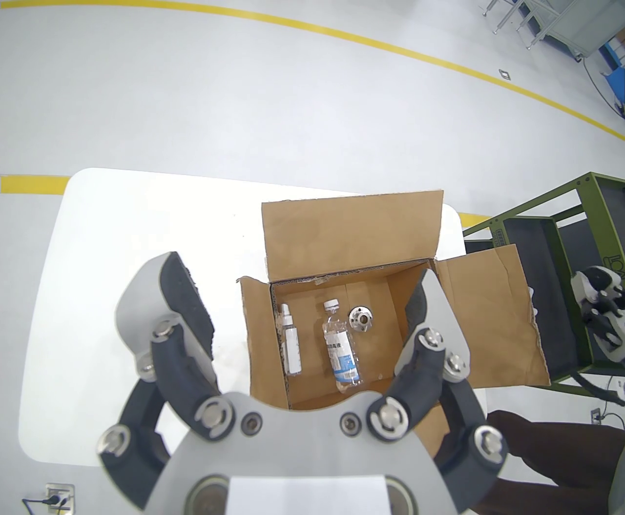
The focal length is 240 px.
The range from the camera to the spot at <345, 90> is 156 cm.
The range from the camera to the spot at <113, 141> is 114 cm.
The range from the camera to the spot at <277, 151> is 133 cm.
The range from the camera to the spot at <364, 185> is 140 cm.
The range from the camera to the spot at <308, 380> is 48 cm.
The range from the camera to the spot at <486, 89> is 194 cm.
